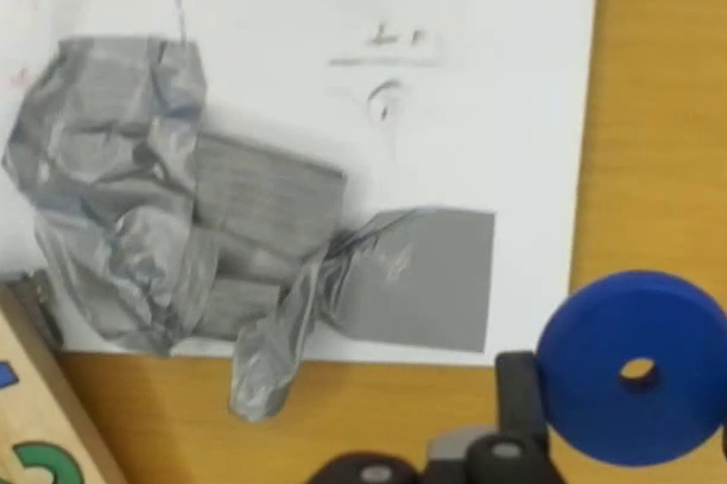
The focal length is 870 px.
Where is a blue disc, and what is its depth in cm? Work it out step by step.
Position in the image: (636, 414)
Edge pixels: (638, 272), (638, 465)
Size in pixels = 465 - 272 = 193 px
Real size: about 3.6 cm
Distance from the camera = focal length * real size / size in pixels = 870 * 3.6 / 193 = 16.2 cm
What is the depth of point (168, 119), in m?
0.262
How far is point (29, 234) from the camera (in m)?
0.276
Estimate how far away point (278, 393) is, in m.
0.264
